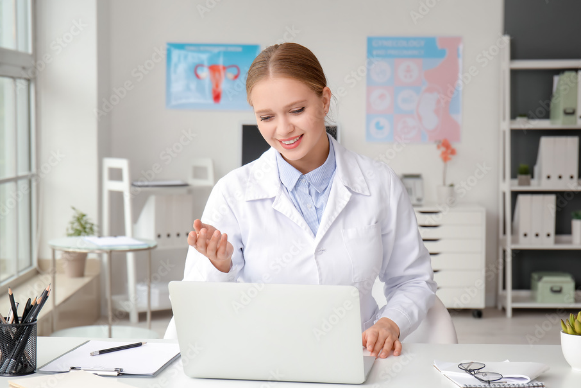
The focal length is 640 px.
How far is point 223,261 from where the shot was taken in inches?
58.0

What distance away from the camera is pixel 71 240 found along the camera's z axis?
3218 millimetres

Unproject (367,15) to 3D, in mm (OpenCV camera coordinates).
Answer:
(536, -1240, 4422)

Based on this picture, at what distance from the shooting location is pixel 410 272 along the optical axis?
1669 mm

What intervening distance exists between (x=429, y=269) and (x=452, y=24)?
10.4 ft

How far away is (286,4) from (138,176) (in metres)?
1.58

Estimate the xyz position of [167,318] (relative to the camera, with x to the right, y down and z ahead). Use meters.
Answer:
(-0.81, 0.81, 4.21)

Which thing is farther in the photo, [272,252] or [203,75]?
[203,75]

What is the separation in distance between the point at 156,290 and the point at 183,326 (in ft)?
10.2

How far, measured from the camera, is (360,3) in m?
4.41

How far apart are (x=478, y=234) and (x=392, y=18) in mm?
1590

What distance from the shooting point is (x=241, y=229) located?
5.39ft

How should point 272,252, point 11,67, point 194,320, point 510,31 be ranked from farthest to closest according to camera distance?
point 510,31, point 11,67, point 272,252, point 194,320

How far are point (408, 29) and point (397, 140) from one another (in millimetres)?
773

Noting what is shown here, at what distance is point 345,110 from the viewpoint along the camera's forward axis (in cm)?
450

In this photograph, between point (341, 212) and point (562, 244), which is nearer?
point (341, 212)

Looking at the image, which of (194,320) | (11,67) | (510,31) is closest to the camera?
(194,320)

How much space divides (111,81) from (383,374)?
3698mm

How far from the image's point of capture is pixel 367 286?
164 centimetres

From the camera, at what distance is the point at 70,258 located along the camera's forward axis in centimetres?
398

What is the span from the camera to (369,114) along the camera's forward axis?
4483mm

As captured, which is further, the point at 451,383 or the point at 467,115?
the point at 467,115

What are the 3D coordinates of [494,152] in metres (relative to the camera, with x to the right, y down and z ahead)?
(1.44, -0.29, 4.48)
